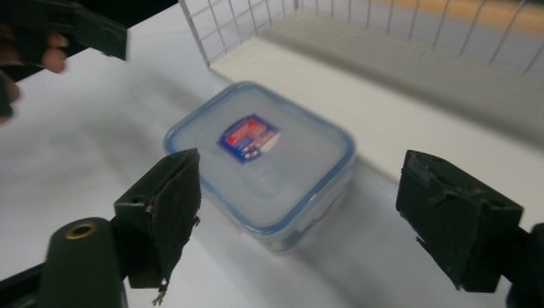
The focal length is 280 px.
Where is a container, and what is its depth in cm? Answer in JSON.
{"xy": [263, 159], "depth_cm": 17.9}
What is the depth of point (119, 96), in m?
0.34
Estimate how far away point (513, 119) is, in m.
0.21
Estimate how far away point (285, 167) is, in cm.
17.3
